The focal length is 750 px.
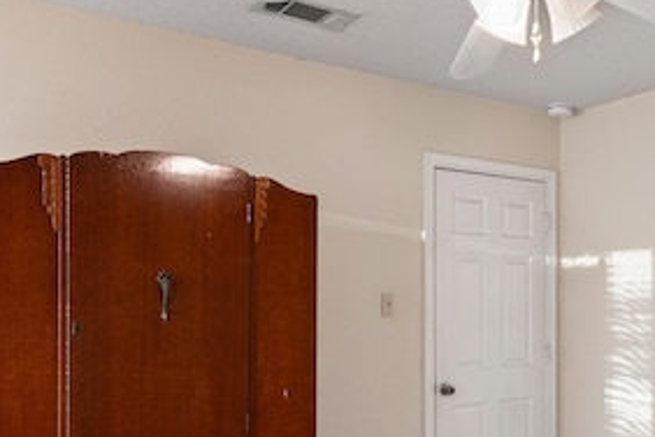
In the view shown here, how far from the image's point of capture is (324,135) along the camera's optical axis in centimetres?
349

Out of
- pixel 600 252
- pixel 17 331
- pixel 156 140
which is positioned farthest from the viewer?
pixel 600 252

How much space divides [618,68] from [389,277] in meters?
1.40

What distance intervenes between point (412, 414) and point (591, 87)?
1794 millimetres

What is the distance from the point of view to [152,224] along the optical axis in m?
2.59

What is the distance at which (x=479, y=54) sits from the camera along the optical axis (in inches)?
88.8

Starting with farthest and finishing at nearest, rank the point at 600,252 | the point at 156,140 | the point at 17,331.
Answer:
1. the point at 600,252
2. the point at 156,140
3. the point at 17,331

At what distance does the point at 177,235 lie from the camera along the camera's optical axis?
103 inches

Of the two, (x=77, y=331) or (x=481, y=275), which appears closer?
(x=77, y=331)

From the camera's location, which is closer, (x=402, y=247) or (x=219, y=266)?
(x=219, y=266)

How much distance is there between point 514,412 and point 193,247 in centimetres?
204

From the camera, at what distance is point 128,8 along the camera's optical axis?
303cm

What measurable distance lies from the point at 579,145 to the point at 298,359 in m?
2.10

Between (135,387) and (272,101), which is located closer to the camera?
(135,387)

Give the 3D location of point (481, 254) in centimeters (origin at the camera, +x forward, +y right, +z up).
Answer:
(381, 79, -18)

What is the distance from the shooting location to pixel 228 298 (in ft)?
8.76

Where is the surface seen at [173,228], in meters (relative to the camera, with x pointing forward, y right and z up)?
(2.61, -0.48, -0.04)

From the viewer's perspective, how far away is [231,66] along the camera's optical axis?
3338 millimetres

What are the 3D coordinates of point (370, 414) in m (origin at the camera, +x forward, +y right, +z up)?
(3.44, 0.20, -0.90)

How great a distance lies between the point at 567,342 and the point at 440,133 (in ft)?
4.35

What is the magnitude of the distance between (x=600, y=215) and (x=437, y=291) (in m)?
0.97

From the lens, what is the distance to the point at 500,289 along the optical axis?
12.6 ft

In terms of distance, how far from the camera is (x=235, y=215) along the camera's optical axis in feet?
8.91
